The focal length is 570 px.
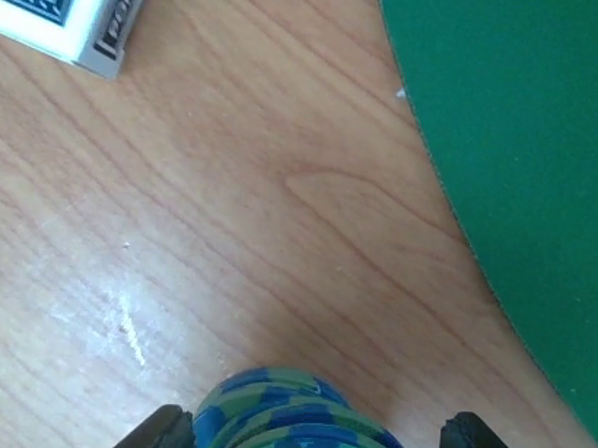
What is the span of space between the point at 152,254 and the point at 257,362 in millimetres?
33

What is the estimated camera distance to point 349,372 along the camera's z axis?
0.12 metres

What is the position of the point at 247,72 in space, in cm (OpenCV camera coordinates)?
(-1.1, -3.1, 12.0)

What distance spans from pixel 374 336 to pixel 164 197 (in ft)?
0.18

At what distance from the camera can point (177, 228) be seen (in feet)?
0.40

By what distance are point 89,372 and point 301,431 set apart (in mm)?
62

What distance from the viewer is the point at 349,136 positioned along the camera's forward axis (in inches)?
4.72

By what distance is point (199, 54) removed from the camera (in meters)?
0.12

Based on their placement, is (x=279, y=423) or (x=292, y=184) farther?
(x=292, y=184)

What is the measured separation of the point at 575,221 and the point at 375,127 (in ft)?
0.15

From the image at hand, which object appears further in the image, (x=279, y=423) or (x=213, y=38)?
(x=213, y=38)

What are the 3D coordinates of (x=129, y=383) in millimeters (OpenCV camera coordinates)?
(-37, 35, 126)

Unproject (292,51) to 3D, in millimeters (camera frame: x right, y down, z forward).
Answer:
(-1, -35, 119)

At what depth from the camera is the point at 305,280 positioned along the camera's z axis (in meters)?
0.12

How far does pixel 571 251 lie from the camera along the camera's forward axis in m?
0.12

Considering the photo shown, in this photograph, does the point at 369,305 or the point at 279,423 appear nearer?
the point at 279,423

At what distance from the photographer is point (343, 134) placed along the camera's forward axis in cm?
12.0

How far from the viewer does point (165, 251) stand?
4.86 inches

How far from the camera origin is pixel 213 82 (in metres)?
0.12

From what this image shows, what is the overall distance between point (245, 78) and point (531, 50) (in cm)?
5.9

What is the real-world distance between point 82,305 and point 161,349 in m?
0.02
